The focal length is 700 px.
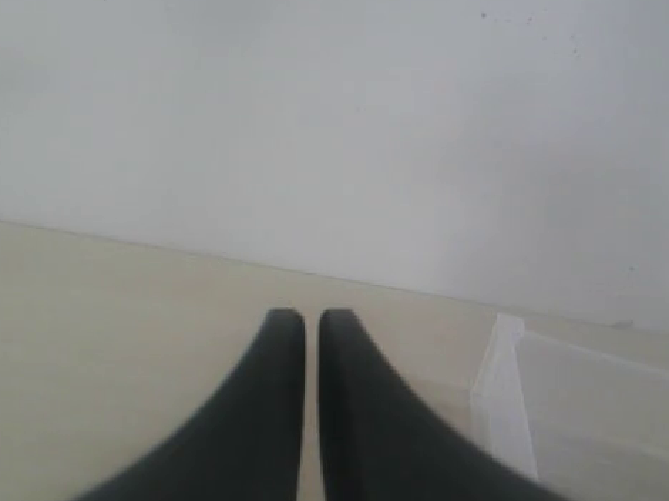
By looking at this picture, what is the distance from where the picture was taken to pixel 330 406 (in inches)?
3.63

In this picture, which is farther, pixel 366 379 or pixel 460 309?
pixel 460 309

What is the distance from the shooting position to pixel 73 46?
1.777 feet

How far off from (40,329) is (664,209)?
464 millimetres

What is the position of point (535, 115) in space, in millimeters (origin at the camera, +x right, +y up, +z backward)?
(144, 96, -500)

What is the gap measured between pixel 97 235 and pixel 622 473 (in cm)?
45.5

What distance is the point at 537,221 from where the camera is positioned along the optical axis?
54.1 centimetres

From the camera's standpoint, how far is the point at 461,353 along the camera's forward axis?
0.539 meters

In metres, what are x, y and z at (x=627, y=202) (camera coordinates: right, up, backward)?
(0.214, 0.036, -0.521)

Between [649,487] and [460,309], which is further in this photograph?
[460,309]

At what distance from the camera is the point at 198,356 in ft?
1.677

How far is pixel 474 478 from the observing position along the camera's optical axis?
69 mm

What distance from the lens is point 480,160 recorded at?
0.524 metres

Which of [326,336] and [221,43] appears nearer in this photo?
[326,336]

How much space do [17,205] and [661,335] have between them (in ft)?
1.842

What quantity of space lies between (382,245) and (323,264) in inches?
2.16

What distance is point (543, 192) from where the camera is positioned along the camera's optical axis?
1.734 feet
